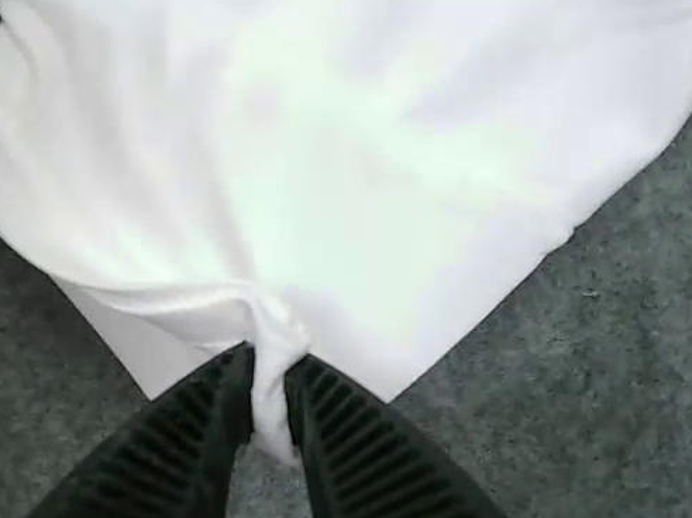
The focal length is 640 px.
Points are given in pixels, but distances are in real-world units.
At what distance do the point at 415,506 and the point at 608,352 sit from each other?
0.425ft

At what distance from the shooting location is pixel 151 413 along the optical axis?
0.104 metres

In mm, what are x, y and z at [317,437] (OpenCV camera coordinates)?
(-5, 30, 105)

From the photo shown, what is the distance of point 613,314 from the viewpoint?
19.6cm

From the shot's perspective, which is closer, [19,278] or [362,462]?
[362,462]

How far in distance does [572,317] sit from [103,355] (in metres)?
0.136

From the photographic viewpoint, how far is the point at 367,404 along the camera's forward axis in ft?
0.365

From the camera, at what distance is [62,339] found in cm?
17.0

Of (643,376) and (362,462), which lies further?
(643,376)

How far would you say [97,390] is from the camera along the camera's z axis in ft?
0.568

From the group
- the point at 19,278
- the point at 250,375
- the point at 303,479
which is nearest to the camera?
the point at 250,375

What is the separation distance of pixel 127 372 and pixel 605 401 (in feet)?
0.467

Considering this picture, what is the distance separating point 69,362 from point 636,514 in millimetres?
180

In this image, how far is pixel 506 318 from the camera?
190 millimetres

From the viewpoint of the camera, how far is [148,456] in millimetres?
95

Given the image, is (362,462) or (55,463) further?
(55,463)

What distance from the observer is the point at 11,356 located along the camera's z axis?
0.168m

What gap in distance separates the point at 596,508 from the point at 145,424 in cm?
16.0

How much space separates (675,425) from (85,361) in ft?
0.589

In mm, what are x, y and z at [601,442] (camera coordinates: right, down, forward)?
(79, 57, 202)

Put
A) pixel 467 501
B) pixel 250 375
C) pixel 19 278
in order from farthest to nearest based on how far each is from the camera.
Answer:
pixel 19 278, pixel 250 375, pixel 467 501

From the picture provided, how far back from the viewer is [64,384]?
0.562 ft

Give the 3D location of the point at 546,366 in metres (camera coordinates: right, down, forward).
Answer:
(0.060, 0.032, 0.195)
